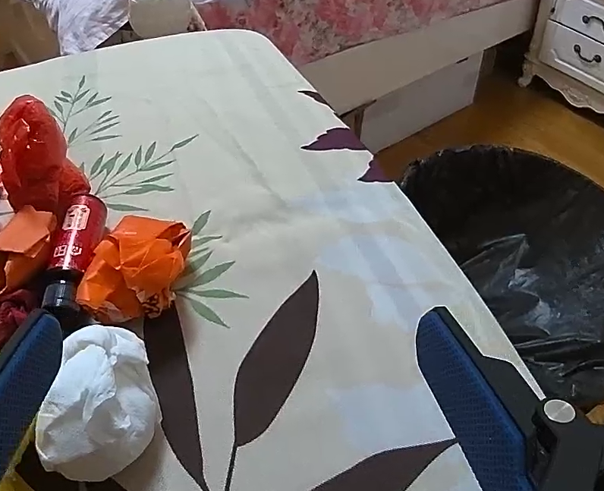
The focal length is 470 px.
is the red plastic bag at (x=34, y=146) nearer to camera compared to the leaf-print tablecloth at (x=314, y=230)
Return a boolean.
true
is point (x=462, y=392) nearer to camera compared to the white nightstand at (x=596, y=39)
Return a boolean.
true
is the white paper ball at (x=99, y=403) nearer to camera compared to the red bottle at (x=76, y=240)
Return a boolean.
true
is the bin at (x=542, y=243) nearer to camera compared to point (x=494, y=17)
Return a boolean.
true
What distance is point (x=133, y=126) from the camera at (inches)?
Somewhere near 12.2 inches.
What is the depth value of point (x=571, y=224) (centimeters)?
I'd estimate 42.4 centimeters.
